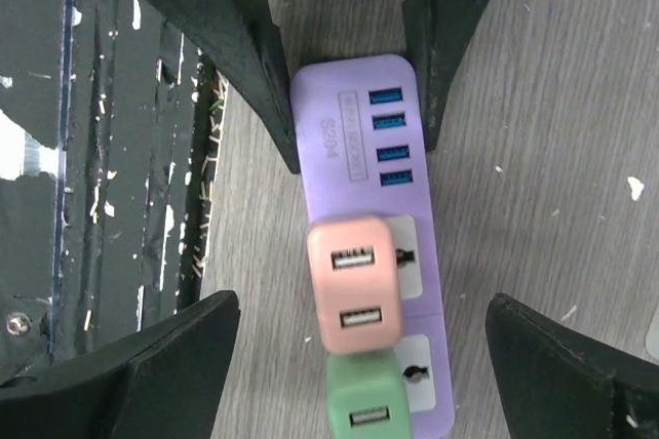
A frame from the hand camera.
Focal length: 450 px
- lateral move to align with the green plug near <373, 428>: Right by 0.2 inches
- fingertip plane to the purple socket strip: 2.4 inches
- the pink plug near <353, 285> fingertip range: 0.9 inches
